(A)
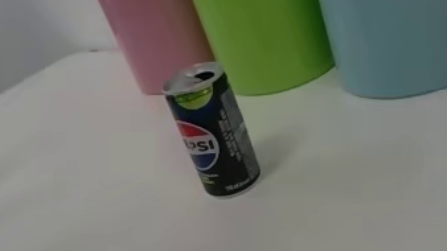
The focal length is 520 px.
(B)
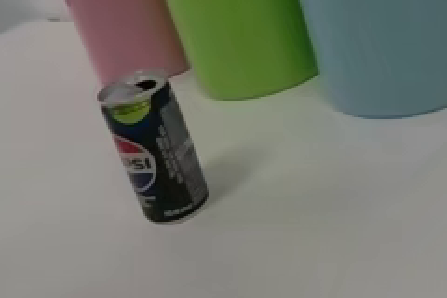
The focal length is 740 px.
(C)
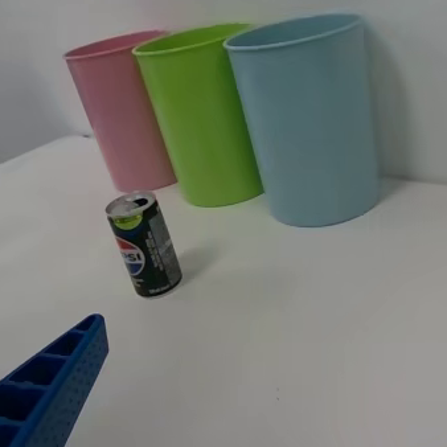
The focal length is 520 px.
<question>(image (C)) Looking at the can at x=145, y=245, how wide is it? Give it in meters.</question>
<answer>0.051 m</answer>
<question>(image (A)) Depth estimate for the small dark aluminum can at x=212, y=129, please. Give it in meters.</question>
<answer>0.409 m</answer>
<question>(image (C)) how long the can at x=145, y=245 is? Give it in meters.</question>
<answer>0.113 m</answer>
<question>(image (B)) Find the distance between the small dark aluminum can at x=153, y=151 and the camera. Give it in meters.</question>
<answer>0.512 m</answer>
